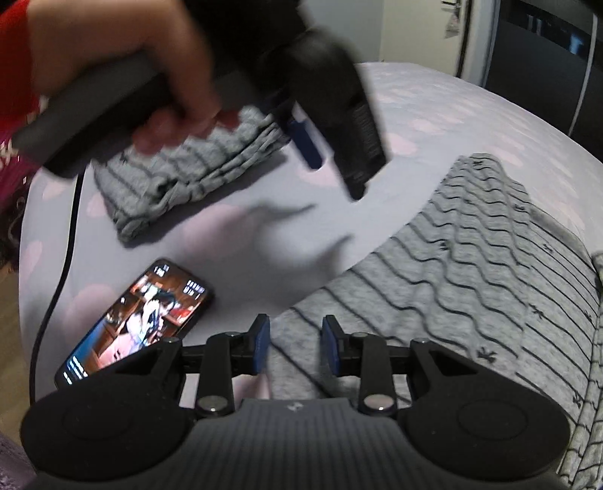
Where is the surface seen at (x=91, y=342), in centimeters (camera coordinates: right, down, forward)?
(-16.4, 7.2, 17.4)

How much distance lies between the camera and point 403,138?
1.368 ft

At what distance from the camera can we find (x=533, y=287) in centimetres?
21.3

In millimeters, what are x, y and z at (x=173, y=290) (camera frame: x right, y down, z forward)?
(-98, 30, 209)

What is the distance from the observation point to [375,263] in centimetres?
22.5

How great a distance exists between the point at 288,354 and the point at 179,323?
0.271 ft

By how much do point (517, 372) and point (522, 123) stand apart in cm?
92.2

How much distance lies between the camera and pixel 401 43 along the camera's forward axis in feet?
5.663

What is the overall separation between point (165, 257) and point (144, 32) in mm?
202

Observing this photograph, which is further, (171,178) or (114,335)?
(171,178)

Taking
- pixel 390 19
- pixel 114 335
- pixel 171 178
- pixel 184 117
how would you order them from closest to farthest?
pixel 184 117, pixel 114 335, pixel 171 178, pixel 390 19

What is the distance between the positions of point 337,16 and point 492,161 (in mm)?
1910

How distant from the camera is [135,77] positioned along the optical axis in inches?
3.48

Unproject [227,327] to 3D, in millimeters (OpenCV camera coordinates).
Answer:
(-50, 55, 197)

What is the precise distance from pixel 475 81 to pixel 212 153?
2.266 meters

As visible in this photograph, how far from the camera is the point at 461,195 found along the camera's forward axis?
28.7 cm

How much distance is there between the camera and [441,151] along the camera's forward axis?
1.293 feet

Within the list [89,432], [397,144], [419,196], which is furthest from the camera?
[397,144]

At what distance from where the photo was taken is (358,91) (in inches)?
4.69

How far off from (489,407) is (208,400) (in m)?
0.065

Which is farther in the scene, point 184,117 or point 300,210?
point 300,210

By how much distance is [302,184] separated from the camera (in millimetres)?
315

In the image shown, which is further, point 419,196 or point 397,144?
point 397,144
